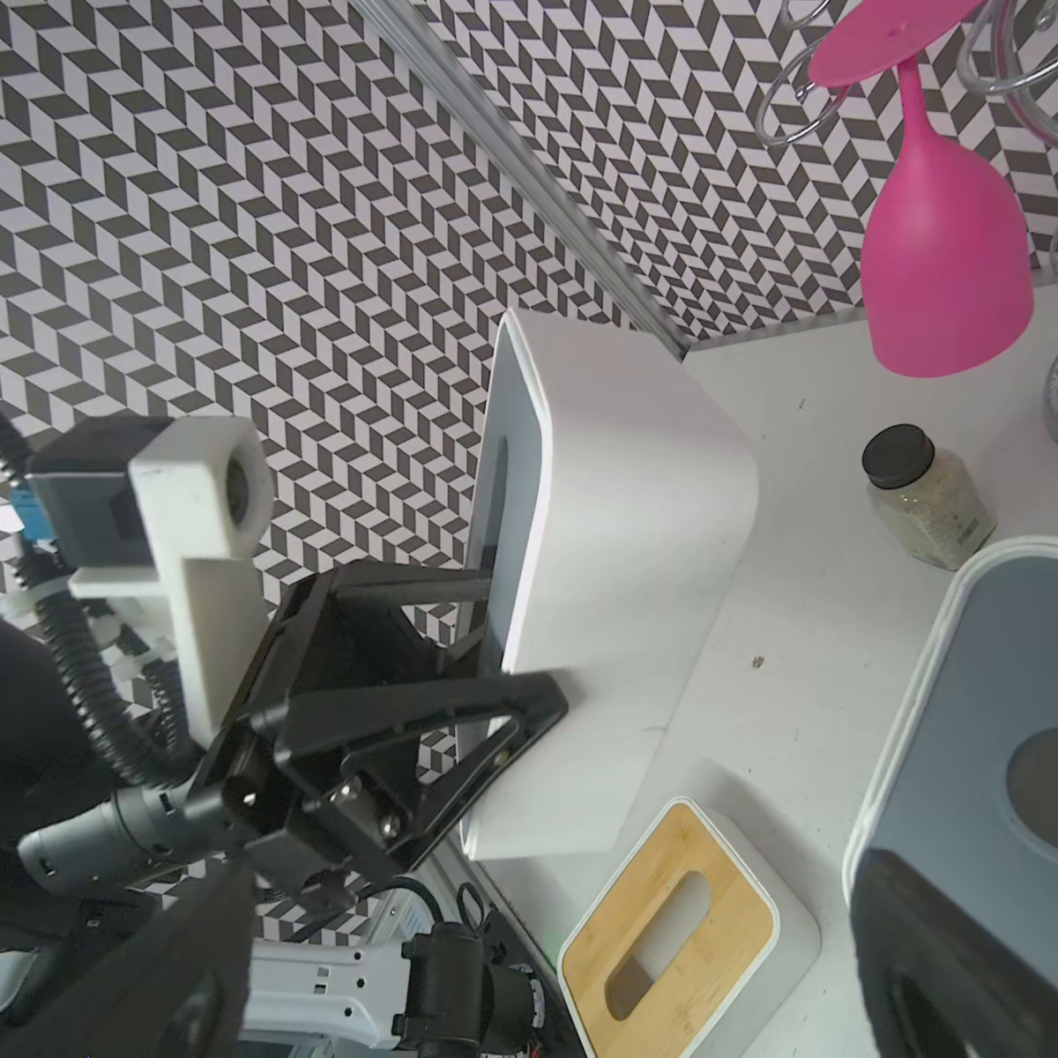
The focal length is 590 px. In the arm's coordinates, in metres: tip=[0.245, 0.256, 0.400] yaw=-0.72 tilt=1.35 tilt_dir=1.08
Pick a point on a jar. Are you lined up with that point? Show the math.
Jar: at (925, 499)
Where the gripper would land, going straight down: below the image
Gap right in the image ≈ 0.082 m
Gap up in the image ≈ 0.286 m
Image right, in the arm's axes = (cos(yaw), sin(yaw)) = (cos(-0.72), sin(-0.72)) = (0.752, -0.659)
Image up, in the arm's axes = (-sin(yaw), cos(yaw)) = (0.659, 0.752)
Move = gap right × image right + gap up × image up = 0.082 × (0.752, -0.659) + 0.286 × (0.659, 0.752) = (0.250, 0.161) m
New position = tip + move = (0.245, 0.256) + (0.250, 0.161) = (0.495, 0.417) m
Length of the move = √(0.250² + 0.161²) = 0.297 m
Lined up (within 0.02 m)? 0.297 ≥ 0.02, so no
